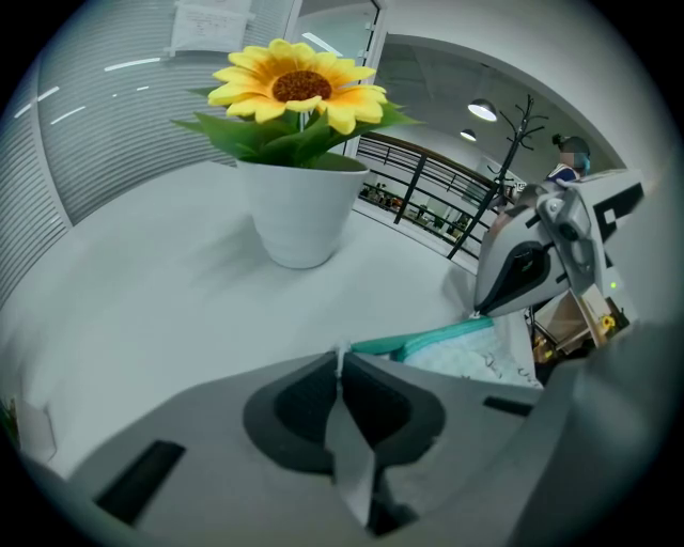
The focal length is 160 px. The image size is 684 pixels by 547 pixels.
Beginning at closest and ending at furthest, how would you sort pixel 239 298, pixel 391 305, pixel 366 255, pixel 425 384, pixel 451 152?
pixel 425 384, pixel 239 298, pixel 391 305, pixel 366 255, pixel 451 152

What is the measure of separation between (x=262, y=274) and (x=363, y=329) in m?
0.105

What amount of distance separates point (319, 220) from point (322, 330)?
8.3 cm

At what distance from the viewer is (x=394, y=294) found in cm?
16.1

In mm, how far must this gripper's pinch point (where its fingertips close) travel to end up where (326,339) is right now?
21

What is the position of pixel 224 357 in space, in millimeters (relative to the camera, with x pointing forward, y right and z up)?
(91, -81, -59)

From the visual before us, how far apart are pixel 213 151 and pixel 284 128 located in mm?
897

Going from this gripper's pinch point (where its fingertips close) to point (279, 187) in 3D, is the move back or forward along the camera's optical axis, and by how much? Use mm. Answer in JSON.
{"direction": "back", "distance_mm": 27}

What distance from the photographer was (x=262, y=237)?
128 millimetres

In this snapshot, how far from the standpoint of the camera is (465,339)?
0.126 m

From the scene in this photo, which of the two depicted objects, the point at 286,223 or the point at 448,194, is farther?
the point at 448,194

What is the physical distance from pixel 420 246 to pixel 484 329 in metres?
0.149

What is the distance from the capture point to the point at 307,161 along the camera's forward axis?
0.108 metres

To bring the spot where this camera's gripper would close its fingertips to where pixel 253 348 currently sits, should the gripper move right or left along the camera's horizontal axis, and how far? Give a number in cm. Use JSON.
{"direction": "left", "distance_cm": 7.0}

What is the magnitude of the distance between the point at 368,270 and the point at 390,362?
104mm

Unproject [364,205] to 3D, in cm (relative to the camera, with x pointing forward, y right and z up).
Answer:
(196.7, 30.8, 87.3)

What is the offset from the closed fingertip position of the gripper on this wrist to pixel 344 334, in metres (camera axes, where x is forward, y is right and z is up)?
(0.012, -0.005, 0.005)

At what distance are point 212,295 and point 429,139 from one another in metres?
3.699

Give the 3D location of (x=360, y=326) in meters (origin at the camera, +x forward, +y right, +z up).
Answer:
(0.130, 0.016, -0.044)

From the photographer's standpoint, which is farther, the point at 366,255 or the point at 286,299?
the point at 366,255

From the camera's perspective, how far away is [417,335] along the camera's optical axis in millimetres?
125

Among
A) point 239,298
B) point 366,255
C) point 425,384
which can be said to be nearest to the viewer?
point 425,384

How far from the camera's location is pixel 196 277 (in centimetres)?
12.4

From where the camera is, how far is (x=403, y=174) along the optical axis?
2.780m

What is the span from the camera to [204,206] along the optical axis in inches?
8.06

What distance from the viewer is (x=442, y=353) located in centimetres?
11.6

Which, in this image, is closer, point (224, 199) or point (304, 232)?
point (304, 232)
